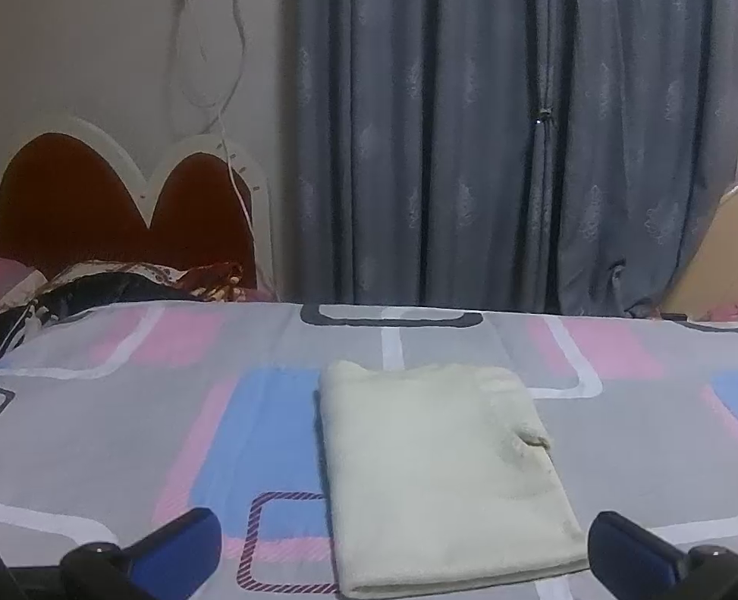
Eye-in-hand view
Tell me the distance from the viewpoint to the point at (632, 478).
Close to 41.6 centimetres.

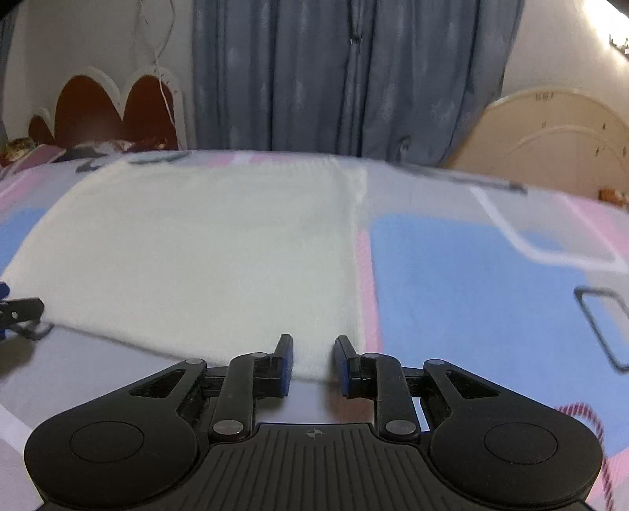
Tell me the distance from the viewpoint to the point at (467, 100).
Close to 87.8 centimetres.

